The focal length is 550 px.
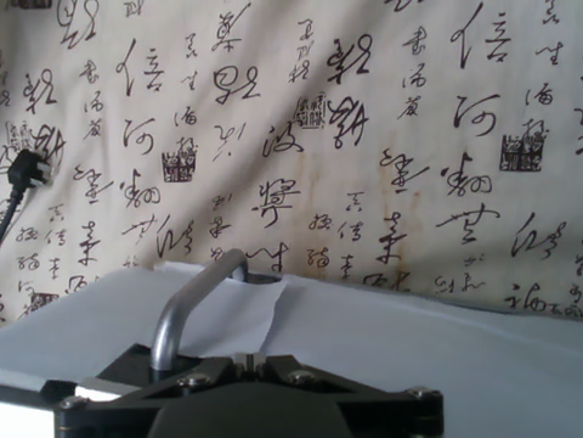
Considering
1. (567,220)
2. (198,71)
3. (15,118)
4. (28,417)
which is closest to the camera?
(28,417)

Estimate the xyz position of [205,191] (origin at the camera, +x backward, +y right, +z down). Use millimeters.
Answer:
(-490, -77, -25)

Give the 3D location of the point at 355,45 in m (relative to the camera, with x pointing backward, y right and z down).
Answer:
(-0.451, 0.052, -0.141)

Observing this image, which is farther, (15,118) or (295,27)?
(15,118)

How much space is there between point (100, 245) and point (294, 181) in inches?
7.82

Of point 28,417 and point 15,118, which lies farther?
point 15,118

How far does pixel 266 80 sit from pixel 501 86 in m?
0.187

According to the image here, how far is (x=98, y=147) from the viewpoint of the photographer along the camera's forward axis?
502 millimetres

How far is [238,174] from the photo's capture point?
1.583ft

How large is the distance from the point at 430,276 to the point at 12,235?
0.390 metres

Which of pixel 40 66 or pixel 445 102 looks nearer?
pixel 445 102

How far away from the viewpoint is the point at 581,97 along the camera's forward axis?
1.424 feet

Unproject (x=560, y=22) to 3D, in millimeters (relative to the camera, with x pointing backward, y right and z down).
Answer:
(-427, 202, -148)

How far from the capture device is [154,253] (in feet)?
1.640

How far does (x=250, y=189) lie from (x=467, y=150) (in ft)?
0.597

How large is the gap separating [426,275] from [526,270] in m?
0.076

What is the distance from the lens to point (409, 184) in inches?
18.21

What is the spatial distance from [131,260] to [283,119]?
0.632ft

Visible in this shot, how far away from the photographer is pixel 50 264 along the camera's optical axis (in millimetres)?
527

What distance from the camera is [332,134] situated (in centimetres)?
46.9

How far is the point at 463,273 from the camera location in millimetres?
461

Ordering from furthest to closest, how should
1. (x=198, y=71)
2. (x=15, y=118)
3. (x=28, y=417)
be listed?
1. (x=15, y=118)
2. (x=198, y=71)
3. (x=28, y=417)

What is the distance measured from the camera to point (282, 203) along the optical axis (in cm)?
48.2
